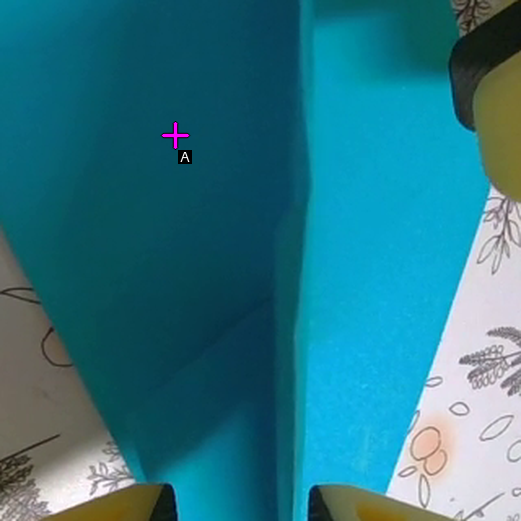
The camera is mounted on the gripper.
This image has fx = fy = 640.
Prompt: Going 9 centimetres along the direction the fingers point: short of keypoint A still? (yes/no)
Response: no

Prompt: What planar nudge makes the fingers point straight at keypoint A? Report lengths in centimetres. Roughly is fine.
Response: 1 left, then 5 up

